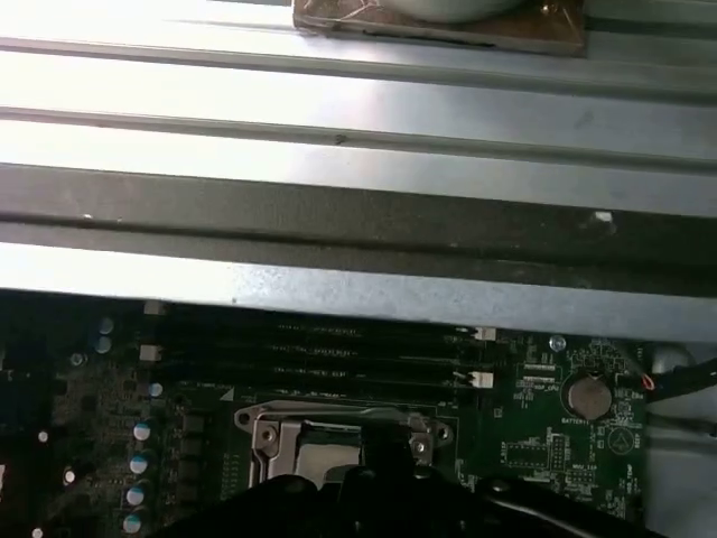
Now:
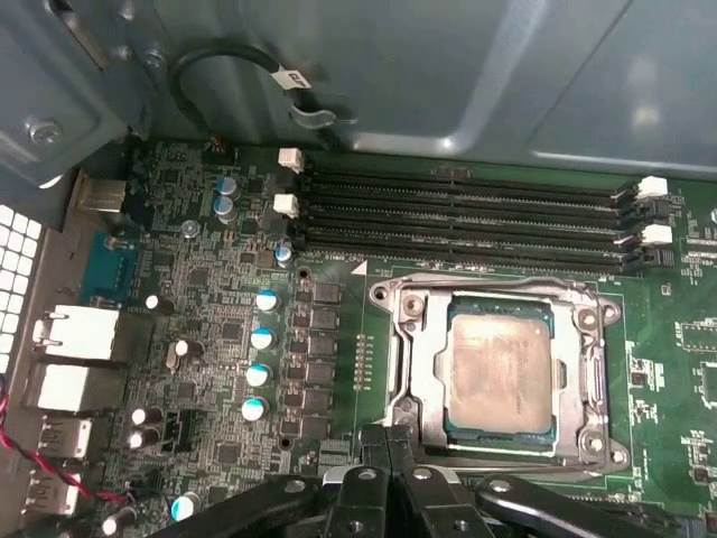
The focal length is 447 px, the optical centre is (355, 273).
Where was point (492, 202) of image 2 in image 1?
[346, 333]
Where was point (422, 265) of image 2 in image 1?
[282, 391]
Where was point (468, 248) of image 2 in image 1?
[322, 377]
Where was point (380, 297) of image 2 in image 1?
[243, 422]
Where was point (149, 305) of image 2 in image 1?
[41, 439]
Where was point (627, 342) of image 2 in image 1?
[457, 460]
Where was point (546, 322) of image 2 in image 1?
hidden
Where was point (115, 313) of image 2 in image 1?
[2, 466]
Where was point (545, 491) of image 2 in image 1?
out of view
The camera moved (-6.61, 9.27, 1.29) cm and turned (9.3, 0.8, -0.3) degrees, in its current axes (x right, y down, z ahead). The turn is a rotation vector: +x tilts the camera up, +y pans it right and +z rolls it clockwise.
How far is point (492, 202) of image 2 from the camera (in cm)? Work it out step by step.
In image 1: (346, 333)
Lens distortion: small
With the camera's turn undone = (346, 333) rotated by (-9.3, -0.8, 0.3) degrees = (339, 409)
Shift in y = 409 - 202 = 207 px
Pixels from centre = 409 - 273 = 136 px
Depth = (focal length * move down - pixels from centre * move ahead) / shift = (447 * 9.27 - 136 * 1.29) / 207 = (4143.69 - 175.44) / 207 = 3968.25 / 207 = 19.2 cm
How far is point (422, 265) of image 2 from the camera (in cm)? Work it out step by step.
In image 1: (282, 391)
Lens distortion: small
With the camera's turn undone = (282, 391) rotated by (-9.3, -0.8, 0.3) degrees = (270, 473)
Shift in y = 473 - 265 = 208 px
Pixels from centre = 473 - 273 = 200 px
Depth = (focal length * move down - pixels from centre * move ahead) / shift = (447 * 9.27 - 200 * 1.29) / 208 = (4143.69 - 258) / 208 = 3885.69 / 208 = 18.7 cm
